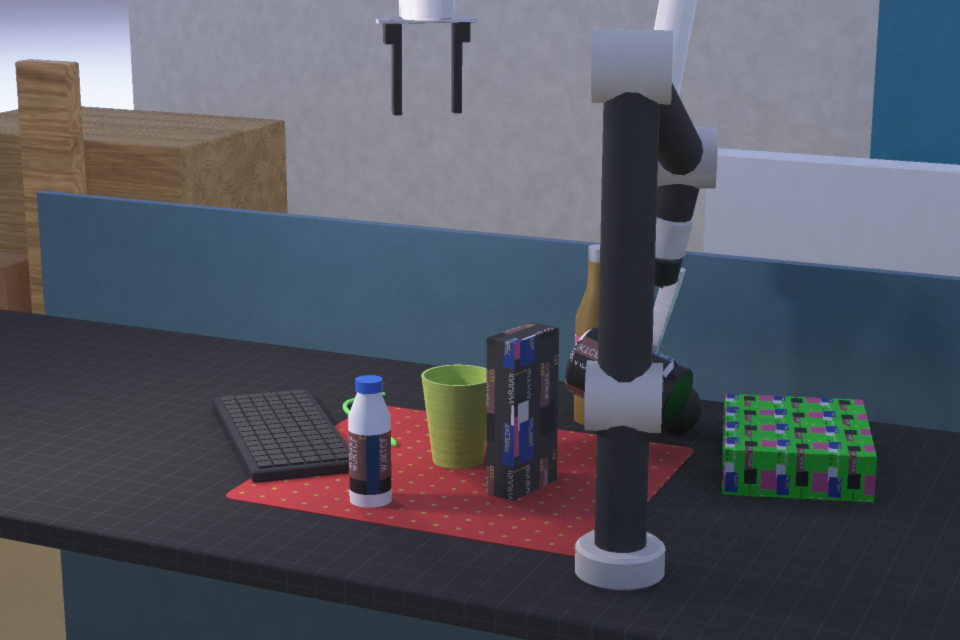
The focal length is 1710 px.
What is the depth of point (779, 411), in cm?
208.9
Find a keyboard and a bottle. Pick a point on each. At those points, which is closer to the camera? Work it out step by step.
Keyboard: pixel (282, 435), depth: about 211.3 cm
Bottle: pixel (369, 445), depth: about 190.5 cm
Depths: 190.5 < 211.3
Closer to the camera: bottle
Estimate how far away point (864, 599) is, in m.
1.691
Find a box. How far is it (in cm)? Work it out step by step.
Position in the image: (797, 448)
Edge pixels: (723, 444), (875, 451)
Apparent size = sqrt((875 - 723)^2 + (451 - 444)^2) = 152 px
True size: about 17.2 cm
Depth = focal length * true size / apparent size = 1710 * 17.2 / 152 = 193.5 cm
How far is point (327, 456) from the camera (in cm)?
203.9
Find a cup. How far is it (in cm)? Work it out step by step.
Position in the image: (456, 414)
Edge pixels: (454, 365), (454, 468)
Apparent size = 468 - 365 = 103 px
True size: about 13.0 cm
Depth = focal length * true size / apparent size = 1710 * 13.0 / 103 = 215.8 cm
